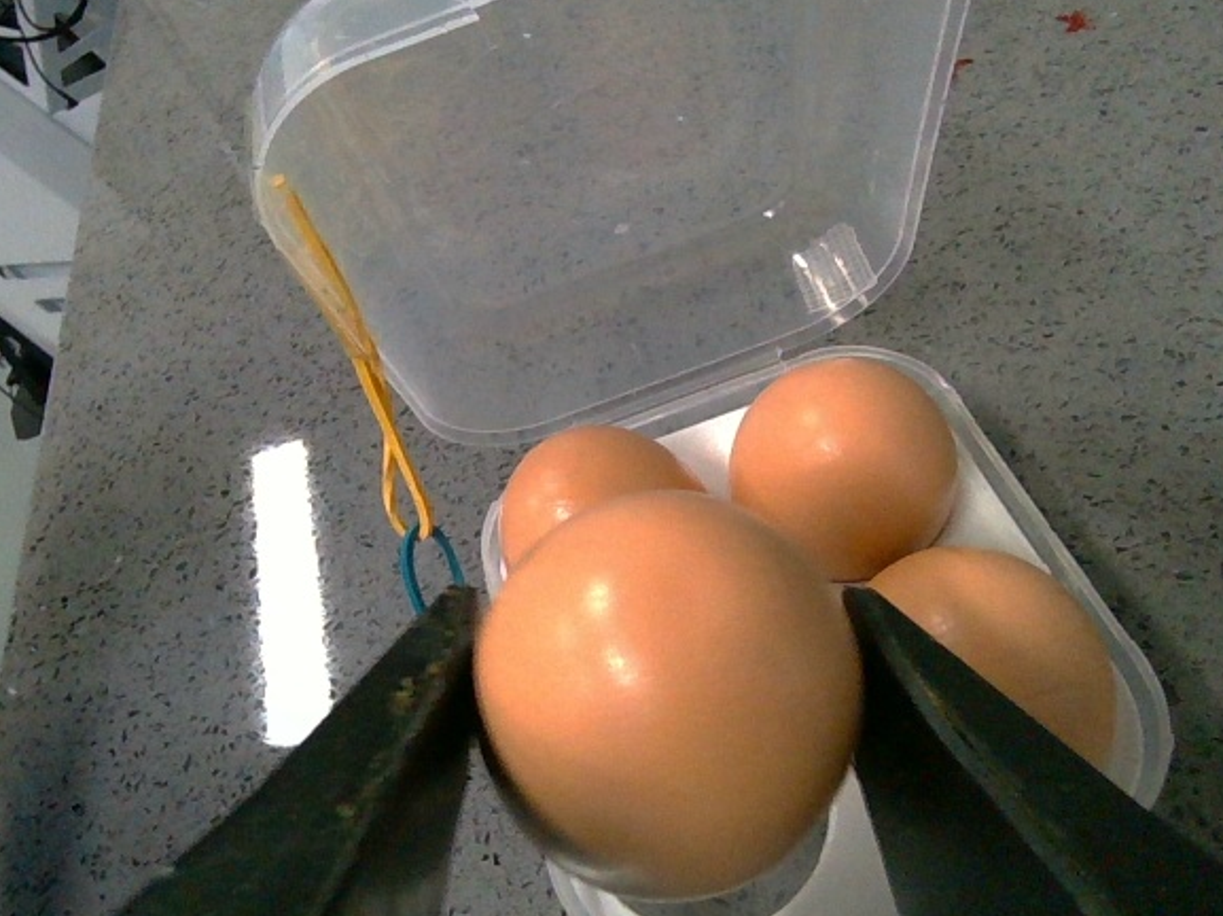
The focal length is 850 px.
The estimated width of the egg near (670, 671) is 3.7 centimetres.
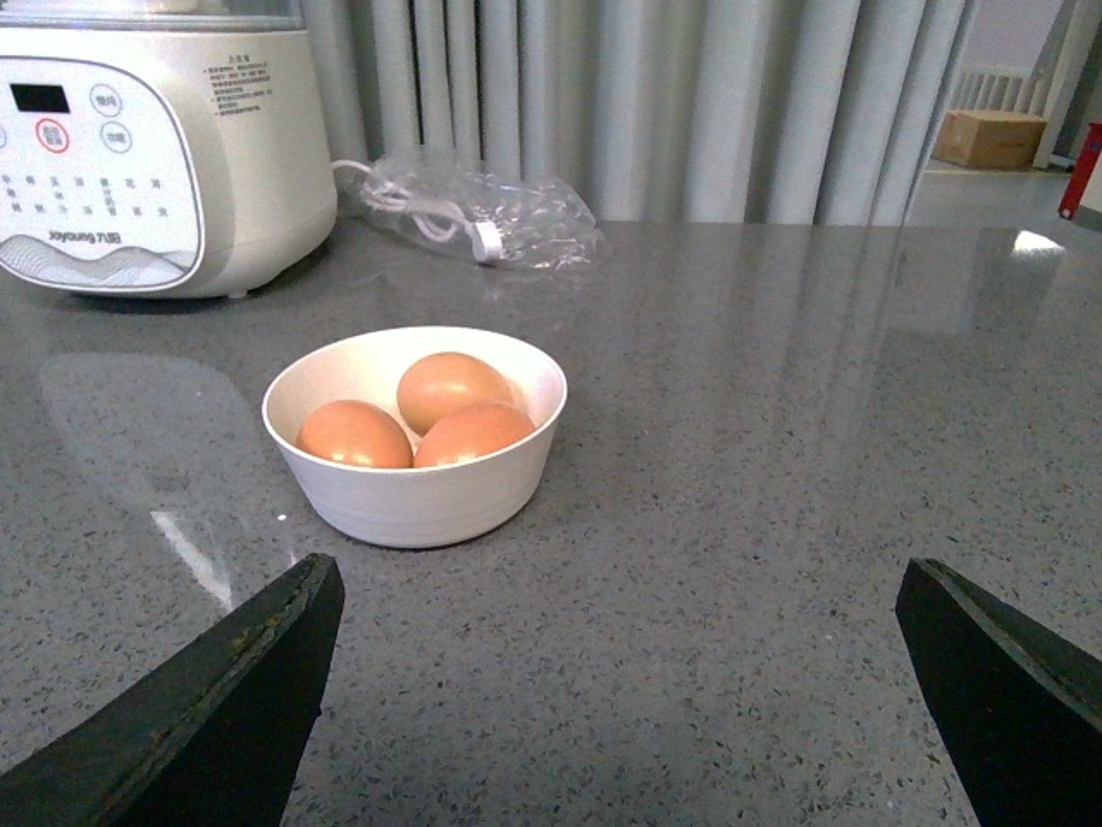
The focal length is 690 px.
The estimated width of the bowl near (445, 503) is 10.2 centimetres.
